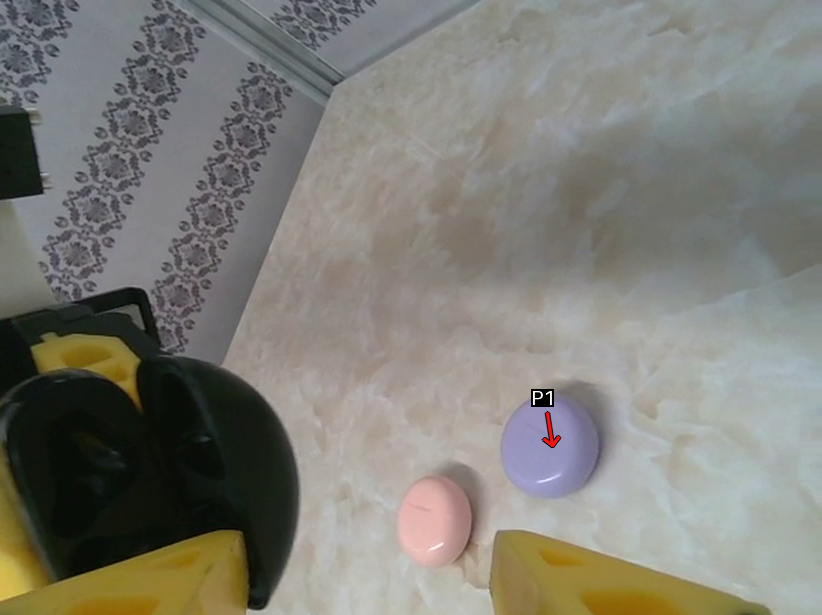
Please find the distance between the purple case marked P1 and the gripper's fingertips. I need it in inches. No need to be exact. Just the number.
7
